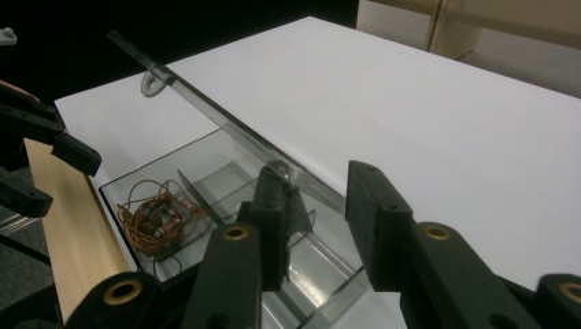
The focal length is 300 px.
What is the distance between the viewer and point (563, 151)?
300 millimetres

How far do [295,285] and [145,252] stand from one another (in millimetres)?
112

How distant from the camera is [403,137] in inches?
12.89

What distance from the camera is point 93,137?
358mm

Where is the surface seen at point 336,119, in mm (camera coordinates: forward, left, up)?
(358, -56, 53)

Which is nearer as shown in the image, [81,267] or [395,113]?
[81,267]

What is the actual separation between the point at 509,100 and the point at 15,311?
665 mm

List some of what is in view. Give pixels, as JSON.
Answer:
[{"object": "open lid", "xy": [226, 124]}]

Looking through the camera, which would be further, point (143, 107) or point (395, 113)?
point (143, 107)

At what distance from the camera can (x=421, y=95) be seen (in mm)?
390

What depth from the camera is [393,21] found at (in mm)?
2300

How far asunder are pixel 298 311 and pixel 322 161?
15.2 cm

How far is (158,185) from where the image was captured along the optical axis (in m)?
0.26

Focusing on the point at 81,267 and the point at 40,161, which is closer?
the point at 81,267

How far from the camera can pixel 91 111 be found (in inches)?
15.79

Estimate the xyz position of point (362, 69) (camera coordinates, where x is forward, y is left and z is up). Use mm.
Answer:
(451, -110, 144)

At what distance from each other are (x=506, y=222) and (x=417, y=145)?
0.11 meters

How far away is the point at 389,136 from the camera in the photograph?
0.33 meters
